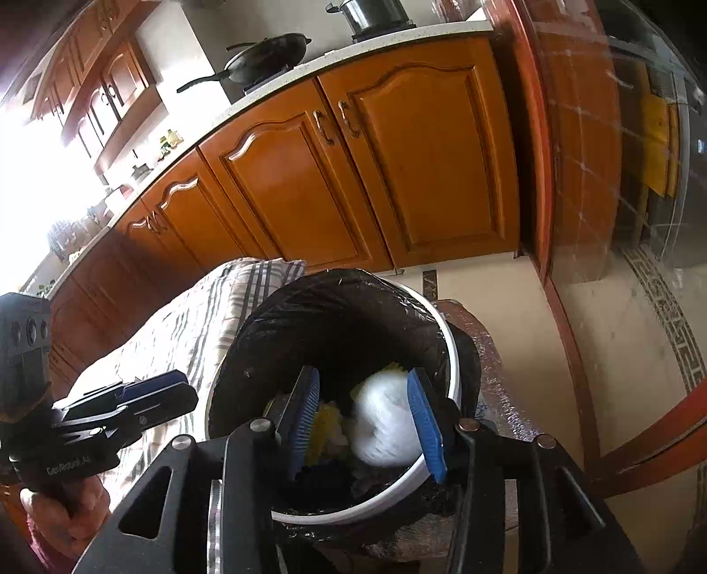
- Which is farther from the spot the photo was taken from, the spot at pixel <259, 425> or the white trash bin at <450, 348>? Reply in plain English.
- Comparing the white trash bin at <450, 348> and the spot at pixel <259, 425>, the more distant object is the white trash bin at <450, 348>.
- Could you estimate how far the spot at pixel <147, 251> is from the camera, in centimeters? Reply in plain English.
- Relative to the camera, the spot at pixel <147, 251> sits at a depth of 105 centimeters.
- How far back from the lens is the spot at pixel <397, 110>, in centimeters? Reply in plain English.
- The estimated depth of the spot at pixel <397, 110> from the camera is 57 centimeters.
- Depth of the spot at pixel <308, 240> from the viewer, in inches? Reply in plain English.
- The spot at pixel <308, 240> appears at a camera distance of 36 inches.
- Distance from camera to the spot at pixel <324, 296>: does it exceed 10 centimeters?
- yes
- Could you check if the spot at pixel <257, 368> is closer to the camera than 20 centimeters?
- no
